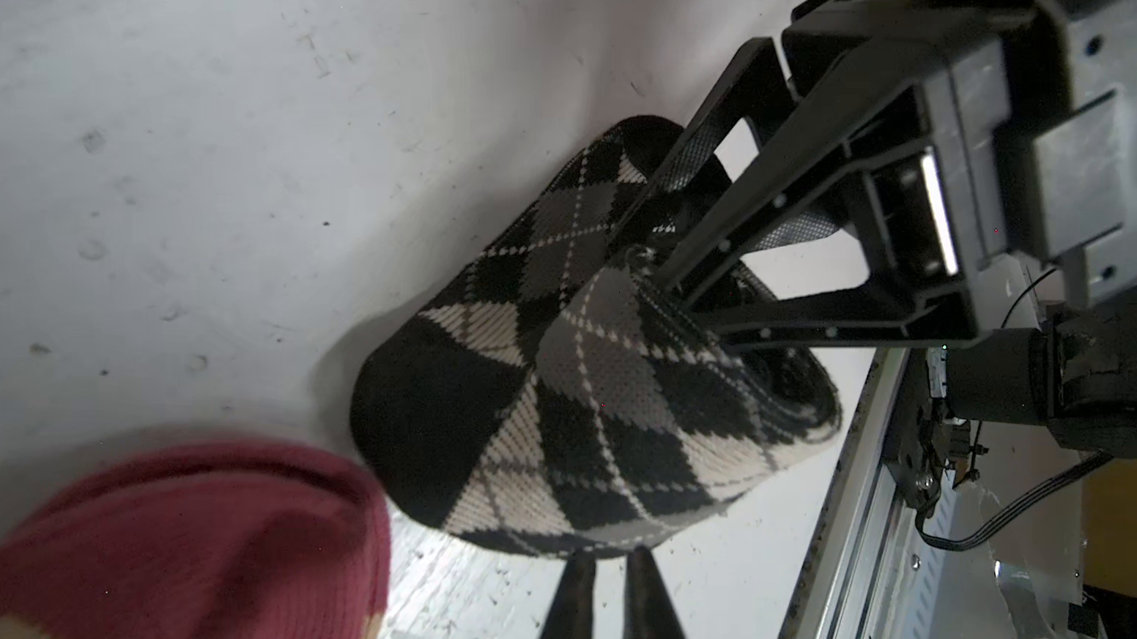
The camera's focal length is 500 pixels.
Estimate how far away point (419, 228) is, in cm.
14.2
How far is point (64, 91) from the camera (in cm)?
9.8
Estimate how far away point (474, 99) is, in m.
0.156
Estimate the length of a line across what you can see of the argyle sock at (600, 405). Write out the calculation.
True size ≈ 9.3 cm
Endpoints: (495, 239), (680, 530)
Size in pixels = √((680 − 495)² + (530 − 239)²) = 345 px
